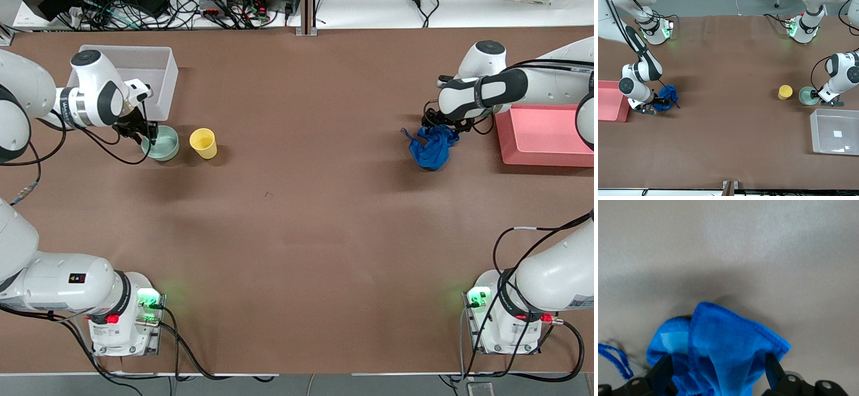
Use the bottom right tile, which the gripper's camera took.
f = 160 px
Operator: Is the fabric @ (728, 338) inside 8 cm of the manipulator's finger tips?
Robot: yes
